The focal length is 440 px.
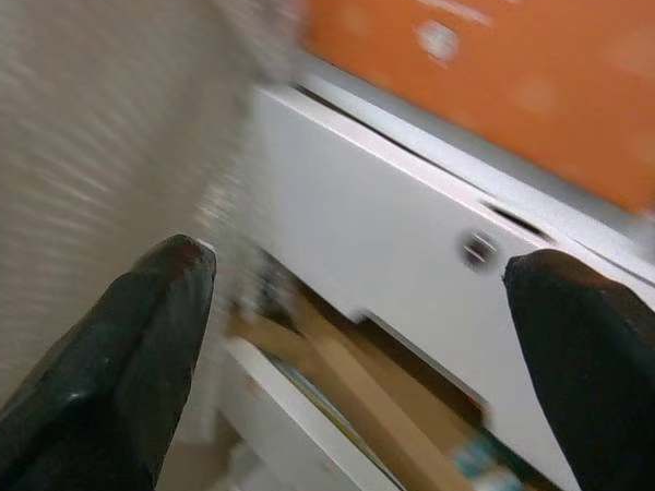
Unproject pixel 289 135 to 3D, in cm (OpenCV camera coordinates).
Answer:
(-2.5, -7.3, 29.3)

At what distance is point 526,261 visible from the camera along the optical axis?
9.3 centimetres

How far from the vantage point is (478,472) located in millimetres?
393

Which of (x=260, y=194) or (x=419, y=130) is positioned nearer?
(x=419, y=130)

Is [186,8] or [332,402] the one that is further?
[332,402]

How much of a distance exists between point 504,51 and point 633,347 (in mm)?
192

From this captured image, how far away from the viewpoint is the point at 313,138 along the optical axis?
0.28 m

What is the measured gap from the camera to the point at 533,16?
0.659 ft

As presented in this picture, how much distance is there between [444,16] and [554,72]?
0.06m

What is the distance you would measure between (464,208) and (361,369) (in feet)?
0.81

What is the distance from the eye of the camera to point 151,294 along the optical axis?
0.224 ft

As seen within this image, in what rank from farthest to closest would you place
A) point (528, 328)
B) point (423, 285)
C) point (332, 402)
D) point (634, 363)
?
point (332, 402) → point (423, 285) → point (528, 328) → point (634, 363)

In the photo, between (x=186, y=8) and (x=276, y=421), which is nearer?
(x=186, y=8)

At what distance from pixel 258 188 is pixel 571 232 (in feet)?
0.67

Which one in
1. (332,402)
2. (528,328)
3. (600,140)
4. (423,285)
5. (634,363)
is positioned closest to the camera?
(634,363)

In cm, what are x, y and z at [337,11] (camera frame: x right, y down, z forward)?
(0.6, -14.0, 26.1)

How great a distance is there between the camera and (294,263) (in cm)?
34.0

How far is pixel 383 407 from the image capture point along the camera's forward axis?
0.42 meters

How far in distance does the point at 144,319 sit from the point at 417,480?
412 mm

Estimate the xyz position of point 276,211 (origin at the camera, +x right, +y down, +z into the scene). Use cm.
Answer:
(-3.8, -2.5, 32.5)

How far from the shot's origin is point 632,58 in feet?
0.61

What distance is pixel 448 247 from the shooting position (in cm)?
26.0

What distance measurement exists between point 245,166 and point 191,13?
0.345ft
